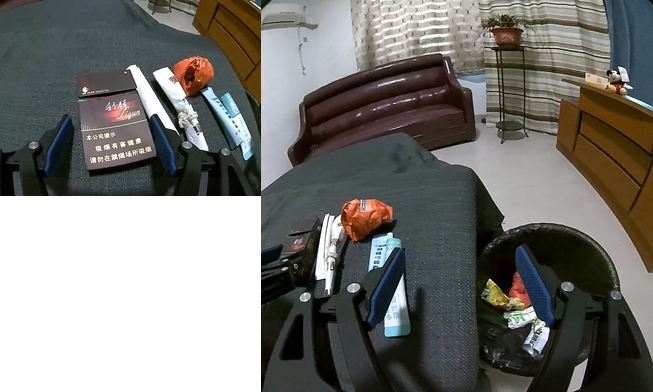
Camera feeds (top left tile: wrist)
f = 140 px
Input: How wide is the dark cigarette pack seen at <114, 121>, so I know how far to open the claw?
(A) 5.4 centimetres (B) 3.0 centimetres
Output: (A) 5.4 centimetres
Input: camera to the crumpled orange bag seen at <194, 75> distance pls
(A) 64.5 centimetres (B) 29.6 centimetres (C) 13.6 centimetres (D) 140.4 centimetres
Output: (C) 13.6 centimetres
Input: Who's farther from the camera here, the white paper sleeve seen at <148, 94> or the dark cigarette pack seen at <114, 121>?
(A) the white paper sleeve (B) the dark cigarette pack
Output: (A) the white paper sleeve
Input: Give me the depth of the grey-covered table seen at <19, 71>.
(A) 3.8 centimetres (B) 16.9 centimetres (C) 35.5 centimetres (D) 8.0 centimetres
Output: (B) 16.9 centimetres
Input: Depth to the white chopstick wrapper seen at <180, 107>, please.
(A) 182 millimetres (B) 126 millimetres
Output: (B) 126 millimetres
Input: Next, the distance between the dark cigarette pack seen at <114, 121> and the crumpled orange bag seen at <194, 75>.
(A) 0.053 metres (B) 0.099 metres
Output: (B) 0.099 metres
